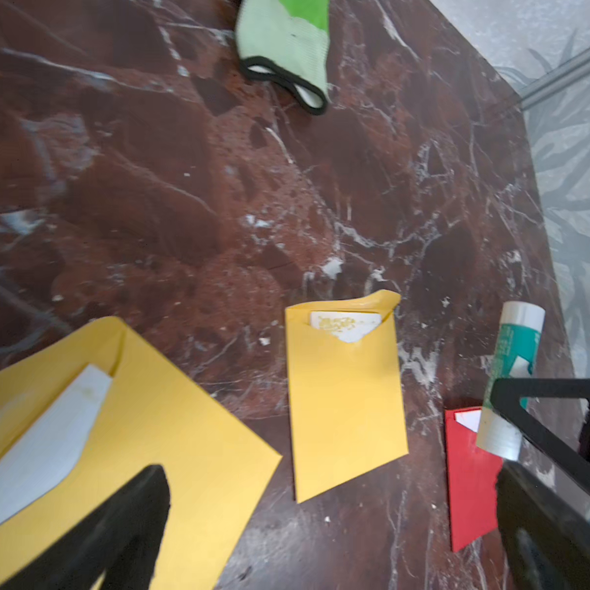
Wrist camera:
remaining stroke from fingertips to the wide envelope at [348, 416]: 11.0 cm
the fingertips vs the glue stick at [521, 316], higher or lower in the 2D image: lower
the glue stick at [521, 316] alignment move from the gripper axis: right: 12.7 cm, down: 2.4 cm
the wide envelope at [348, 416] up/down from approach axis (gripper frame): down: 9.0 cm
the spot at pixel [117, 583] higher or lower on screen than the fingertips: lower
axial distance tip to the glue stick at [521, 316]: 12.7 cm
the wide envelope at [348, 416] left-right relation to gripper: right
